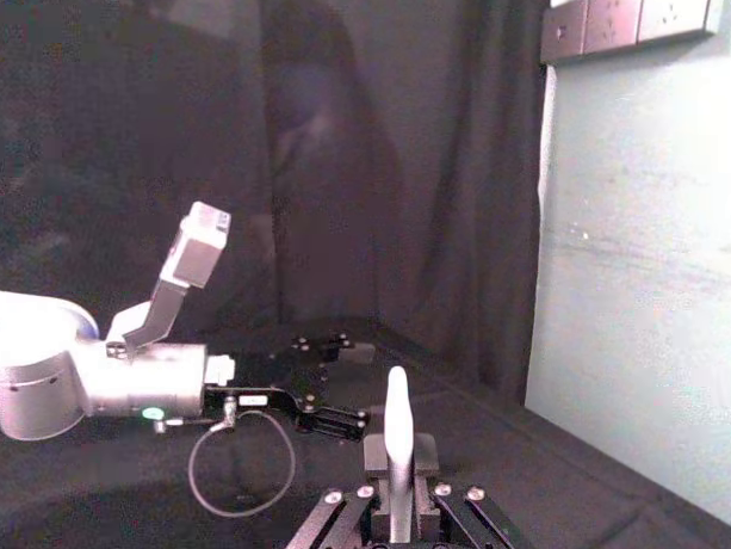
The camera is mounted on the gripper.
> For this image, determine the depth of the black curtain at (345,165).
About 0.830 m
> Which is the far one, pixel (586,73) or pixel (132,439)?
Pixel (586,73)
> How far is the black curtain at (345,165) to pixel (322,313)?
About 0.284 m
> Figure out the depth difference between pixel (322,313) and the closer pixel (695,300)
About 0.235 m
